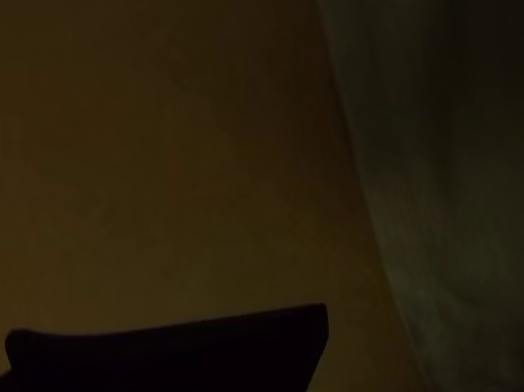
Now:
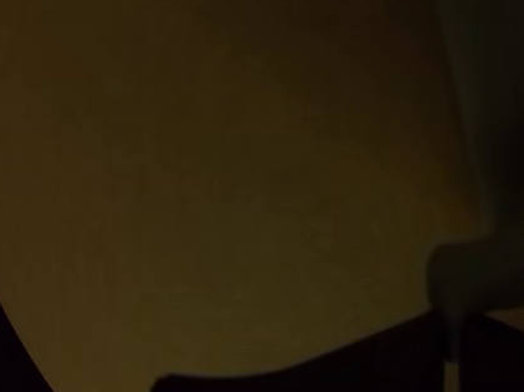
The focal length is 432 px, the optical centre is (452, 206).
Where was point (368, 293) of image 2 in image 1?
[282, 305]
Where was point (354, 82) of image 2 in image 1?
[275, 129]
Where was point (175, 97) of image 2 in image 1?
[145, 139]
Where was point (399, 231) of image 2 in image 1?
[306, 247]
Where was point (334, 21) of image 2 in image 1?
[263, 84]
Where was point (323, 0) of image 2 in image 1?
[257, 69]
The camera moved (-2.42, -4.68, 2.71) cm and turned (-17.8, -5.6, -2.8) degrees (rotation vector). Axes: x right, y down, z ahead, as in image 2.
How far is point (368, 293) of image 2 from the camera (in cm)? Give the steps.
In image 1: (282, 305)
Lens distortion: too large to triangulate
Estimated depth ≈ 15.0 cm
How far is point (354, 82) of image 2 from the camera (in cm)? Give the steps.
In image 1: (275, 129)
Lens distortion: too large to triangulate
Estimated depth ≈ 12.6 cm
